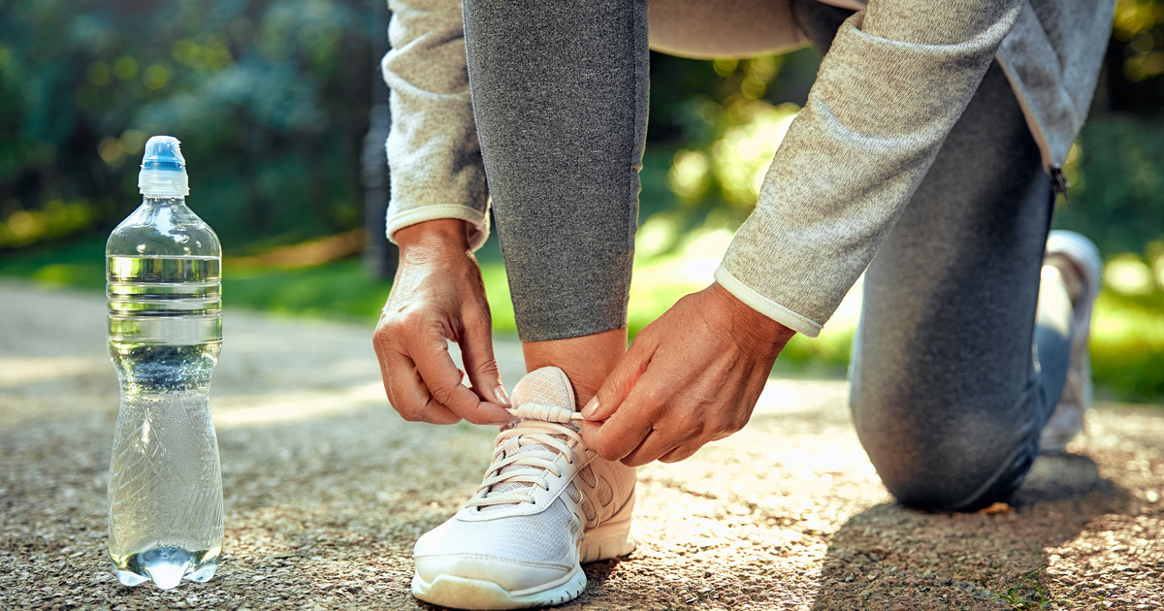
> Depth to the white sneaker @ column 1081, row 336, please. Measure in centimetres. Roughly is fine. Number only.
104
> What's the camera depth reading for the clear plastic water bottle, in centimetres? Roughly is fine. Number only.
73
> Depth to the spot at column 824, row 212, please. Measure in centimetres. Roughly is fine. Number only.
61
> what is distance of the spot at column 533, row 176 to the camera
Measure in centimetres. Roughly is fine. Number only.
66
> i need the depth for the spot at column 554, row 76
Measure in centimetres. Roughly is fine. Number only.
66
